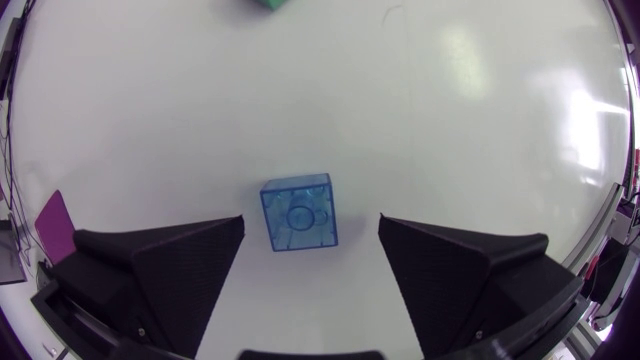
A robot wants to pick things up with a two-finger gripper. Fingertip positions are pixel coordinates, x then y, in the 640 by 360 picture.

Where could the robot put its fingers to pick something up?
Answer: [[251, 213], [354, 202]]

